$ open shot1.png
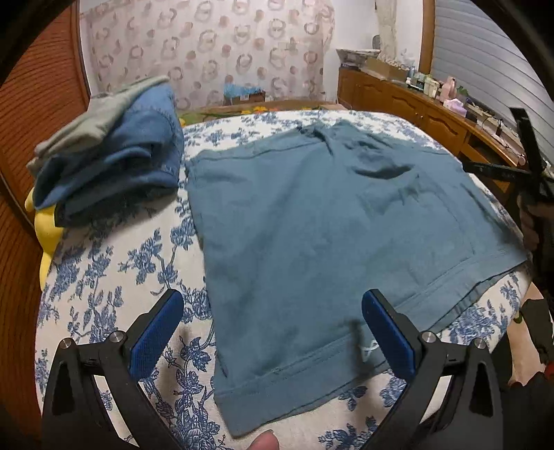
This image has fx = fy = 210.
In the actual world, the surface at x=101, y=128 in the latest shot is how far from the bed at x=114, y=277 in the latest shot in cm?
~12.9 centimeters
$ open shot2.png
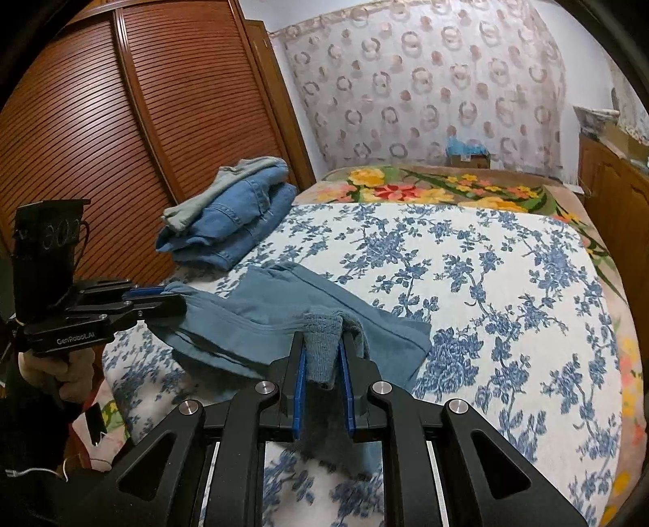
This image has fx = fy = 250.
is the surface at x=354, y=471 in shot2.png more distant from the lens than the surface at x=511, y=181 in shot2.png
no
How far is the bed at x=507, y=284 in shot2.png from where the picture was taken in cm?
~21.5 centimeters
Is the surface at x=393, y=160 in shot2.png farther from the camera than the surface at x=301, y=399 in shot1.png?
yes
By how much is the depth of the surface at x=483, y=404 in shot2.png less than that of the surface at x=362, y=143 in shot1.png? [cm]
12.8 centimeters
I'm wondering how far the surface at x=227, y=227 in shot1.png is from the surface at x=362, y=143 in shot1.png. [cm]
~22.5 centimeters
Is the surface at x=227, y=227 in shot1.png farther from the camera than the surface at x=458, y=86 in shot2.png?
no
